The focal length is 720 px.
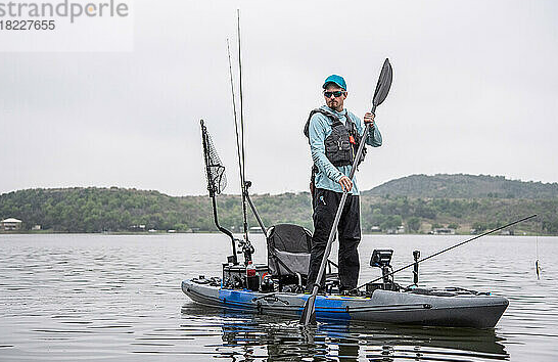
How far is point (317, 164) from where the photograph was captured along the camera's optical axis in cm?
860

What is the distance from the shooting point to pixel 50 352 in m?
6.91

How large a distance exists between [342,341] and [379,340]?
0.41 meters

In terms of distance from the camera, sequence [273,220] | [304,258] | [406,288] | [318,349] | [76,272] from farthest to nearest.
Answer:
[273,220], [76,272], [304,258], [406,288], [318,349]

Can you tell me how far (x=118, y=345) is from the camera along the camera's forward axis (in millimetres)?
7288

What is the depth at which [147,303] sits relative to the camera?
11.7 metres

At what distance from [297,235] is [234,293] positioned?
120 cm

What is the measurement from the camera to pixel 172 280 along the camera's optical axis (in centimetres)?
1742

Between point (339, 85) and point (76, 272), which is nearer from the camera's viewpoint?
point (339, 85)

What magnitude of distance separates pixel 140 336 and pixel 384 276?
287 cm

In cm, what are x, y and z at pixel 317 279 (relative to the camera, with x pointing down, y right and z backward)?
(117, 45, -851)

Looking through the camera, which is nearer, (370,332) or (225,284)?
(370,332)

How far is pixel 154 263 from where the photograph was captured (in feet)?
89.1

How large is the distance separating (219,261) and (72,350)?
23794 millimetres

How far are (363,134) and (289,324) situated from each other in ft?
7.90

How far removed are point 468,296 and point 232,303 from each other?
3.50 m

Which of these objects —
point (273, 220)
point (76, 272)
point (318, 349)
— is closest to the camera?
point (318, 349)

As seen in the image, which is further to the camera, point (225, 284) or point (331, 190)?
point (225, 284)

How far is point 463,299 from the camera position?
7752 mm

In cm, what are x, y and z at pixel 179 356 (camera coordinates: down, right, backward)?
(162, -92, -664)

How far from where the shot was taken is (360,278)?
56.5ft

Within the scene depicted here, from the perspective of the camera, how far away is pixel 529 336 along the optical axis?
785 centimetres

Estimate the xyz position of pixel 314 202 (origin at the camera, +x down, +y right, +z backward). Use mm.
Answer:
(273, 439, -8920)
